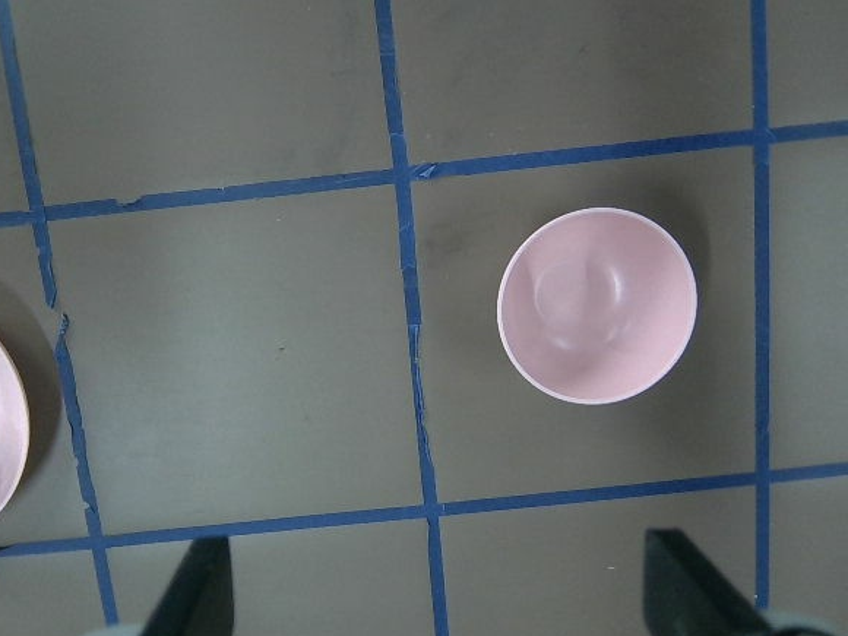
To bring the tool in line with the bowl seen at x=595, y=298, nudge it right.
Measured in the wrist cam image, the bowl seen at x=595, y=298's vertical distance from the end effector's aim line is three centimetres up.
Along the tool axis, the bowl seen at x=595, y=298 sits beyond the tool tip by thirty centimetres.
